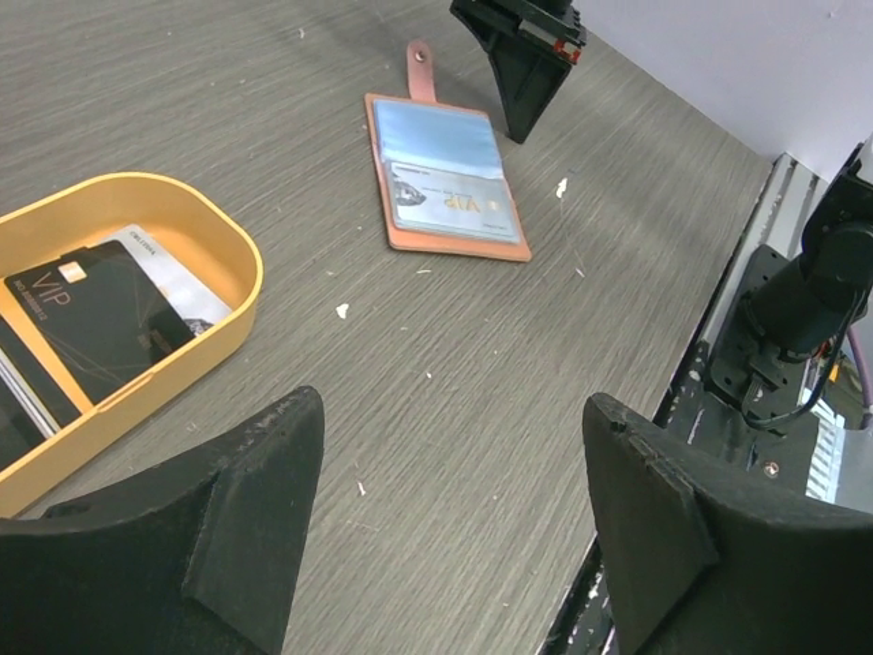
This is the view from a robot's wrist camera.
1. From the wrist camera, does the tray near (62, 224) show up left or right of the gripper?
left
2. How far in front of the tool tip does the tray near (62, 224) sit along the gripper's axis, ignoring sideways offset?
13.7 centimeters
